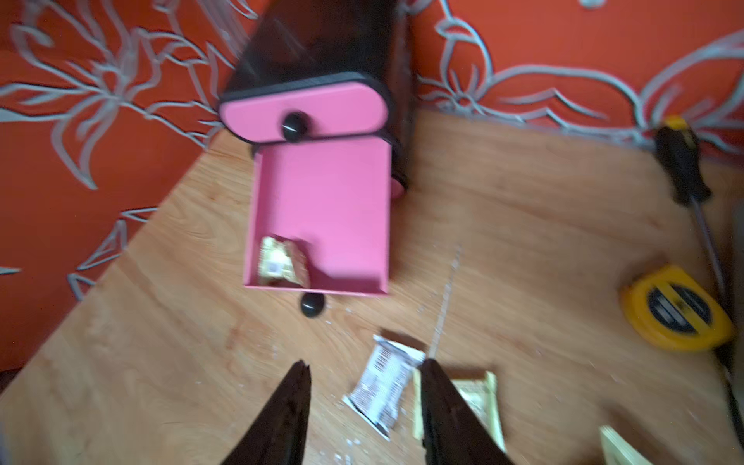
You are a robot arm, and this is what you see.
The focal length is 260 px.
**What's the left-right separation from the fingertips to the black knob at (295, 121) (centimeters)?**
About 6.9 centimeters to the left.

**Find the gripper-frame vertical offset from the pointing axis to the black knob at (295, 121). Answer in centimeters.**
You'd move 6.0 centimeters up.

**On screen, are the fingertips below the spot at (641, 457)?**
No.

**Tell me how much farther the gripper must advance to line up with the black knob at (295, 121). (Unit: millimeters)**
Roughly 204 millimeters.

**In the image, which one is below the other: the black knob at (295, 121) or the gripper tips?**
In the image, the gripper tips are below the black knob at (295, 121).

